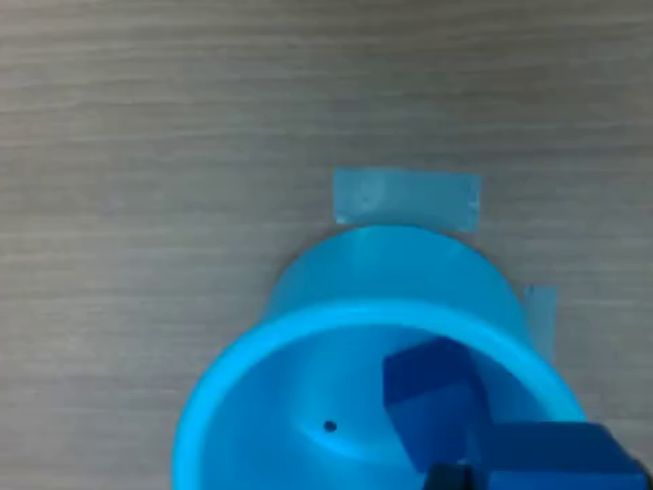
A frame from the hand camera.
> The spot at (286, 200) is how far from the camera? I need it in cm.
~25.4 centimetres
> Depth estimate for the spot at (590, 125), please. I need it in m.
~0.235 metres
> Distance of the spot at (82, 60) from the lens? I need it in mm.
~245 millimetres
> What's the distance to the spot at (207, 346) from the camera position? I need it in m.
~0.275 metres
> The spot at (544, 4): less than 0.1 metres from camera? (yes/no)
no
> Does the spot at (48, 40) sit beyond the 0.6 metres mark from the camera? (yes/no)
no
